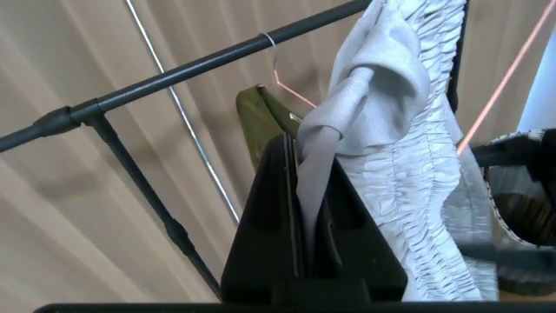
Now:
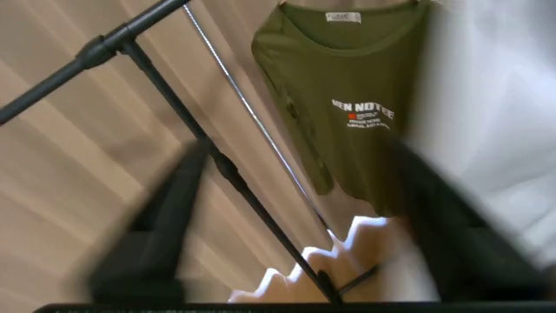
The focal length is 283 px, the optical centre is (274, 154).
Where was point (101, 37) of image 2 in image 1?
[67, 109]
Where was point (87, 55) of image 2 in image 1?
[47, 123]
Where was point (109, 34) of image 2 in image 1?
[76, 107]
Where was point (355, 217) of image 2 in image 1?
hidden
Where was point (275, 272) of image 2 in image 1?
hidden
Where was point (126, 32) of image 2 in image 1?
[95, 109]
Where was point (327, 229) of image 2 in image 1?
hidden
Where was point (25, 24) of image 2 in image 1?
out of view
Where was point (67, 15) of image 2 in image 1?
[28, 62]
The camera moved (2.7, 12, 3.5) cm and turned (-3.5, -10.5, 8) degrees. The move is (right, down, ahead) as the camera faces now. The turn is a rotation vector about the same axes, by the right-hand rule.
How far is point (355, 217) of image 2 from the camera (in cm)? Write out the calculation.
In image 1: hidden, so can't triangulate
Depth: about 111.4 cm
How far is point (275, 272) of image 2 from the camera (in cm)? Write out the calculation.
In image 1: hidden, so can't triangulate
Depth: about 111.1 cm
